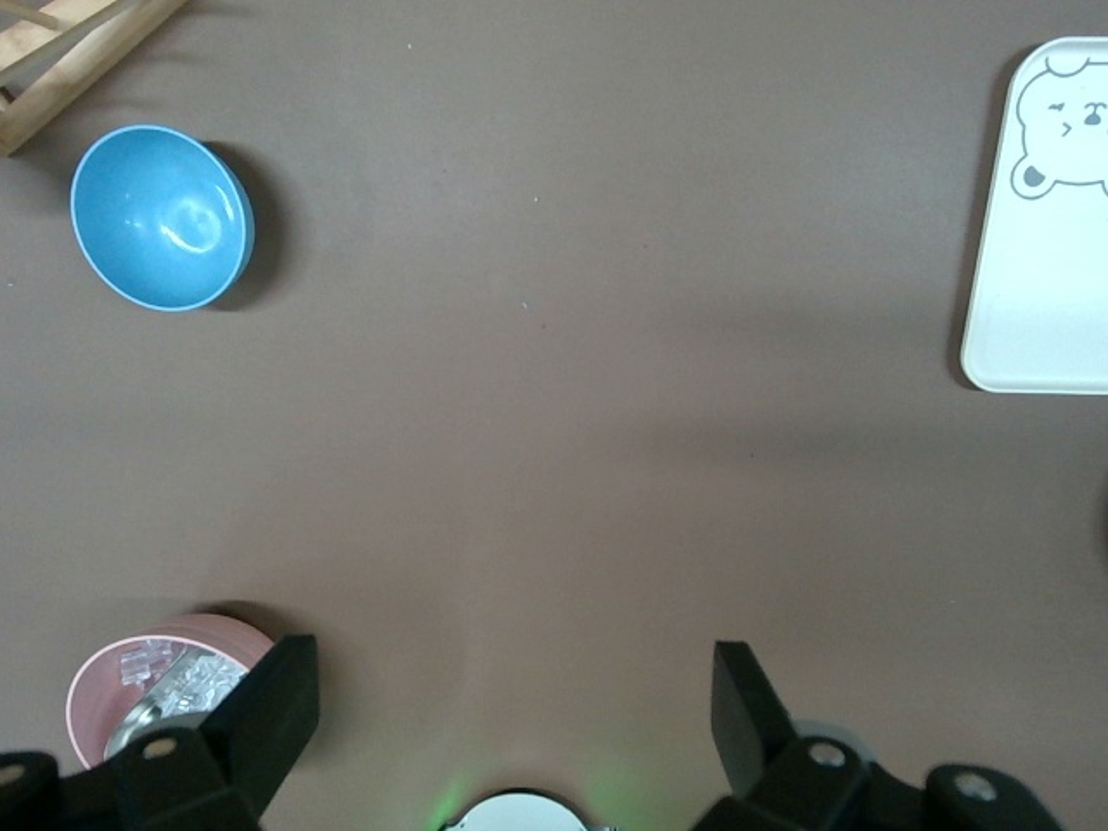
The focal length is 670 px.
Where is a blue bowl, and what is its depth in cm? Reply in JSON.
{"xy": [163, 217], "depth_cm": 54.2}
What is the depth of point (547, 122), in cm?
53.0
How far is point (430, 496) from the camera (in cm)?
61.6
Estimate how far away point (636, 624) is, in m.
0.644
